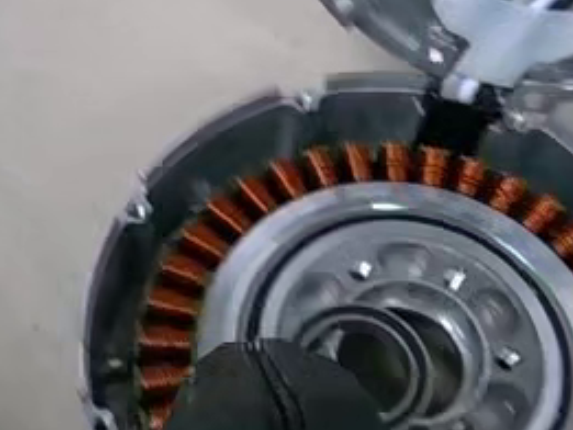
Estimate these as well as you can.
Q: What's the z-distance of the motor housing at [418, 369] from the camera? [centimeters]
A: 12.7 cm
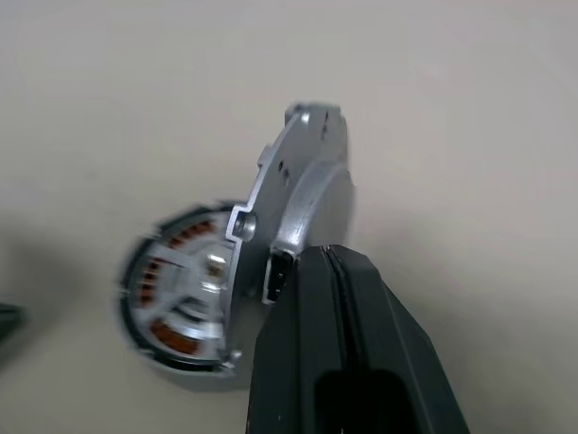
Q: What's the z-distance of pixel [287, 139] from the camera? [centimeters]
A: 9.3 cm
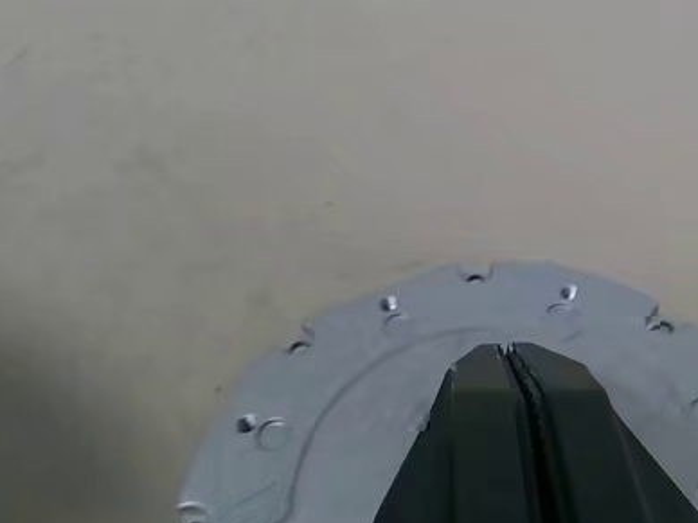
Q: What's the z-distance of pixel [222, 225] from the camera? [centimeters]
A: 18.2 cm
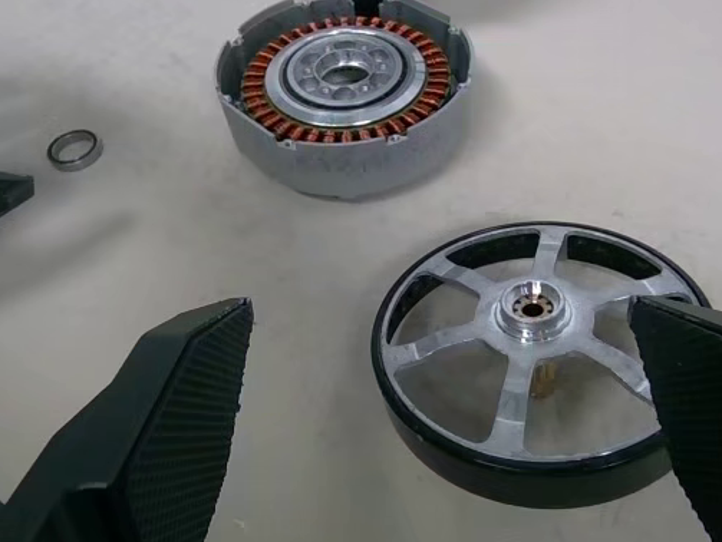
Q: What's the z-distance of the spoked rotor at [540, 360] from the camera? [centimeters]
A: 13.4 cm
